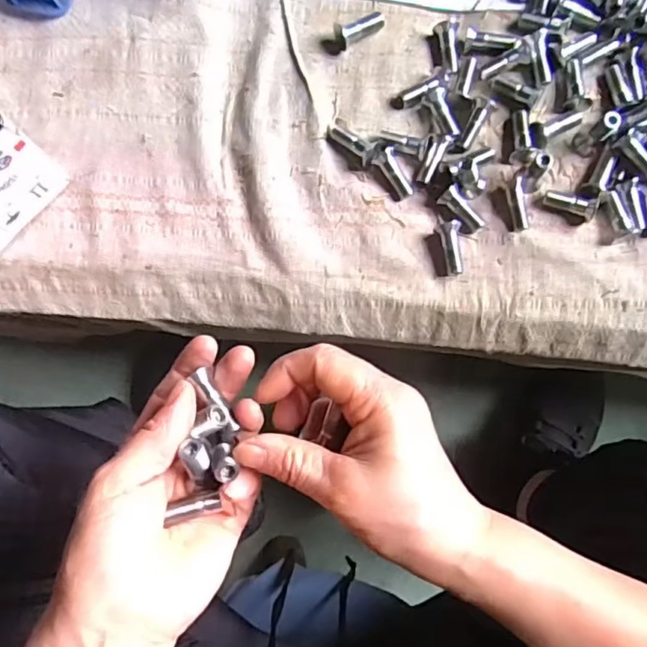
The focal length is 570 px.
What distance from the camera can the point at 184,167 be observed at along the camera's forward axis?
1.369 ft

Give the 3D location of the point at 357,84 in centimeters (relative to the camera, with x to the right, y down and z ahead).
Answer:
(2.5, -17.4, 41.8)

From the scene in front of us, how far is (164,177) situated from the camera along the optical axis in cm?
41.7

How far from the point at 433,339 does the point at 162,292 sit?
197mm

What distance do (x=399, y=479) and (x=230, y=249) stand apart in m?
0.227

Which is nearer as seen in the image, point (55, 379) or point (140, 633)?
point (140, 633)

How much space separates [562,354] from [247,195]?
10.13 inches

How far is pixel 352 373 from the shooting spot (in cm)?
25.0

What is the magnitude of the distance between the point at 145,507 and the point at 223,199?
0.234 metres

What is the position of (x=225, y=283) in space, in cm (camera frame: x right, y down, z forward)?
(-6.8, -2.7, 40.1)

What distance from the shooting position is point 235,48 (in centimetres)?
43.1

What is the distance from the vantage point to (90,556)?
233mm

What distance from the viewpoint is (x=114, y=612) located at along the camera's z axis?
0.233m

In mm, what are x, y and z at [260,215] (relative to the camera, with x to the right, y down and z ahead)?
(-44, -76, 403)

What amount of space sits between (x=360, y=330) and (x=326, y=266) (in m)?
0.053

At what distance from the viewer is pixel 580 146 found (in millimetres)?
404

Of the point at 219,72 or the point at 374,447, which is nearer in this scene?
the point at 374,447

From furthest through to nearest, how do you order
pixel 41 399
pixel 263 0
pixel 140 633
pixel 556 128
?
pixel 41 399 > pixel 263 0 > pixel 556 128 > pixel 140 633

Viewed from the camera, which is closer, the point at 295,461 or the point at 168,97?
the point at 295,461

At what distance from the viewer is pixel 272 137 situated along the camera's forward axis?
414 millimetres

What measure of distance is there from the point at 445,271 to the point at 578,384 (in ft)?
1.039

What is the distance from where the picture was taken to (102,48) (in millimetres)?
430

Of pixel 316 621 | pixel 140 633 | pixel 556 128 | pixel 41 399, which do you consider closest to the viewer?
pixel 140 633
